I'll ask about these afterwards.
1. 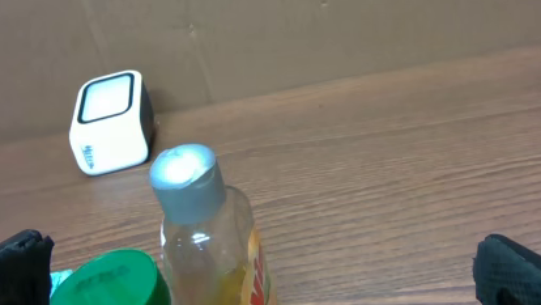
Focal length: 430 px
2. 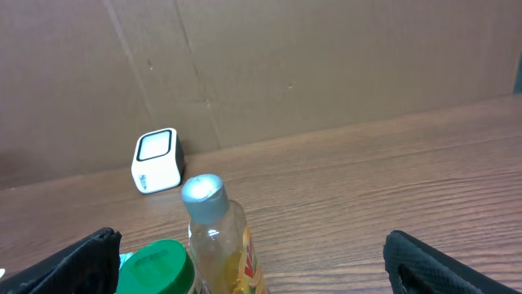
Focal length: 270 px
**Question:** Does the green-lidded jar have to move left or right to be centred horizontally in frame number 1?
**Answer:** right

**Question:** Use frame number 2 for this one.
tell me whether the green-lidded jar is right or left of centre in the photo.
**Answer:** left

